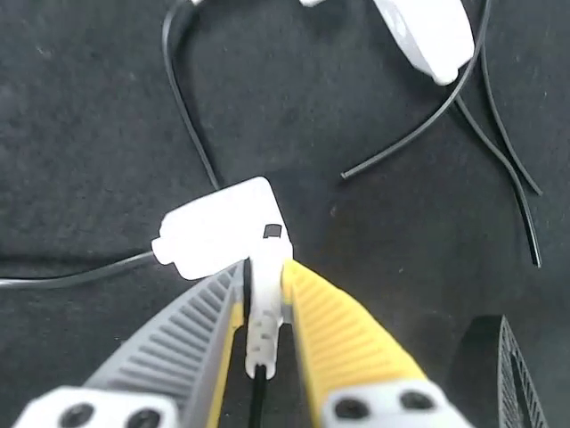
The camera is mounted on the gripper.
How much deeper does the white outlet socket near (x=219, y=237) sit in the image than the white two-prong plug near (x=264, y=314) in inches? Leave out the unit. 1.9
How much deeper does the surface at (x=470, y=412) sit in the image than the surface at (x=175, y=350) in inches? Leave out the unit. 1.7
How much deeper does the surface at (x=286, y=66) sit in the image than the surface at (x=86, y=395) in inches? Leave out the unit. 4.4
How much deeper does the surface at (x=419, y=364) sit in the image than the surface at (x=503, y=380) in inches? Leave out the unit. 4.5
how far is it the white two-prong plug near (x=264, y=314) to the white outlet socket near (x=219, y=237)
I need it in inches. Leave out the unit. 2.2
